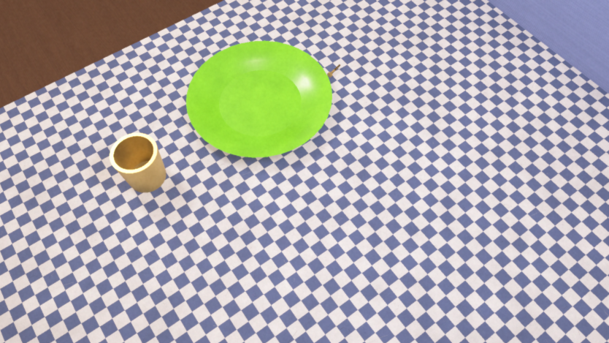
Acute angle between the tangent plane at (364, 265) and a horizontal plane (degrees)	0
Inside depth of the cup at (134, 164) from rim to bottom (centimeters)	6.7
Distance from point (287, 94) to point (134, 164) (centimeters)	28.3
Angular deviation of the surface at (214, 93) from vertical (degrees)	72
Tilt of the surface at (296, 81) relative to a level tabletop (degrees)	16
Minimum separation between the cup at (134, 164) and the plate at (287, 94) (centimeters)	7.1
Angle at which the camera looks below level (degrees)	61
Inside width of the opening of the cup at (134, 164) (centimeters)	5.9
